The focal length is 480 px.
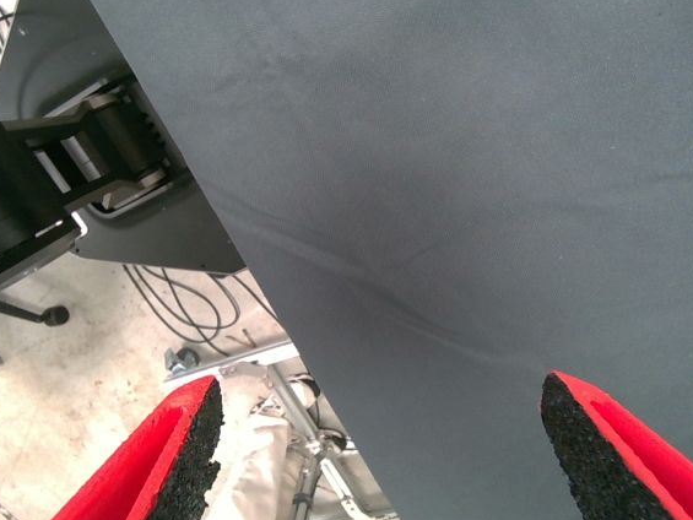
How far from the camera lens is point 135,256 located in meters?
1.030

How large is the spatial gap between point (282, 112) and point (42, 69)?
91.1 cm

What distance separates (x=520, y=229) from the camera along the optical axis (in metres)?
0.240

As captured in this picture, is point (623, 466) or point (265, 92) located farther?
point (265, 92)

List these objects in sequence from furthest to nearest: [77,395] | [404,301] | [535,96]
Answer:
[77,395]
[404,301]
[535,96]

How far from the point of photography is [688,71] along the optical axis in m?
0.201

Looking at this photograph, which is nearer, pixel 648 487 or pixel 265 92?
pixel 648 487

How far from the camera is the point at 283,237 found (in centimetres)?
25.9

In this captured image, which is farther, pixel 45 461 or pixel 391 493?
pixel 45 461

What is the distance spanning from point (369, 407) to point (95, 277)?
1569 millimetres

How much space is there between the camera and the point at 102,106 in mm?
822

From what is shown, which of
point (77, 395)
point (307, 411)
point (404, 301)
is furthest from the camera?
point (77, 395)

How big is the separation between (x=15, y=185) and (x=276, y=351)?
0.983 metres

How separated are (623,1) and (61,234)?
52.0 centimetres

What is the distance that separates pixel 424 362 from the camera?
0.282 m

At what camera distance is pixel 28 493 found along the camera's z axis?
2.178 m

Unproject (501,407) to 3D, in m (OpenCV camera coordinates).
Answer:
(0.095, 0.091, 0.288)

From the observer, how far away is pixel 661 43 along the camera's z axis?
19.8 cm

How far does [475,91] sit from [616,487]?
182mm

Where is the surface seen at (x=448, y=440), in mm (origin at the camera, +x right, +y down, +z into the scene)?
(66, 118, 305)

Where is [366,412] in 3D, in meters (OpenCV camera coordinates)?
(0.013, 0.099, 0.305)

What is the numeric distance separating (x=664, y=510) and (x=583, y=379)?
0.234 meters

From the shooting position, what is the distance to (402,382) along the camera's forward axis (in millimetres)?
290
